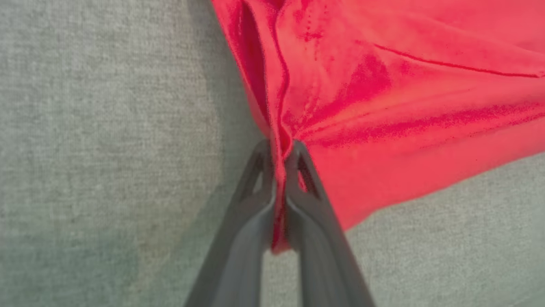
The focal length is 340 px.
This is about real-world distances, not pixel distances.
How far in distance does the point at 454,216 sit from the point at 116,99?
158 millimetres

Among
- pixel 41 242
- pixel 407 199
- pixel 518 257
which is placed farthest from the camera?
pixel 518 257

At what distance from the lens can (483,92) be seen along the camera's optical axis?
16.7 centimetres

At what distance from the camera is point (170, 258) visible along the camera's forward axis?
10.9 centimetres

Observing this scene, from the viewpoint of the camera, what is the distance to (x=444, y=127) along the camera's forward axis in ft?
0.523

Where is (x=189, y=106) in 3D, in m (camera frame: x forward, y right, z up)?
(0.113, -0.028, 0.016)

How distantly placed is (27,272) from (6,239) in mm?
11

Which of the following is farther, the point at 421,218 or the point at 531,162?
the point at 531,162

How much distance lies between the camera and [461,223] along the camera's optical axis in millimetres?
168

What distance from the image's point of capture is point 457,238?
6.54 inches

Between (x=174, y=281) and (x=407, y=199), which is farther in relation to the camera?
(x=407, y=199)

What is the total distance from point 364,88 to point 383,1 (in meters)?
0.049

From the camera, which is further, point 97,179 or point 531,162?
point 531,162

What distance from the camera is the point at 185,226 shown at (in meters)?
0.111

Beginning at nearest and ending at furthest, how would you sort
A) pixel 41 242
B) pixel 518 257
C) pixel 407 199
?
pixel 41 242
pixel 407 199
pixel 518 257

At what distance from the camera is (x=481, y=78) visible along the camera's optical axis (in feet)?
0.567

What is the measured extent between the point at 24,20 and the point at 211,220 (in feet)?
0.274

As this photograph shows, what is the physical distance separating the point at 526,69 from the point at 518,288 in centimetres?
12.3

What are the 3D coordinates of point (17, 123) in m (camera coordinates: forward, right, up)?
(0.092, -0.072, 0.009)

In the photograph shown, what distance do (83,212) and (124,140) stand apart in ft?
0.078

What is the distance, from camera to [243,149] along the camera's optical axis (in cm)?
12.1

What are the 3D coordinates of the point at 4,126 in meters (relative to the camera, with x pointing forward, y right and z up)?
(0.090, -0.074, 0.007)

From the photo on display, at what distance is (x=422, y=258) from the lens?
0.155 metres
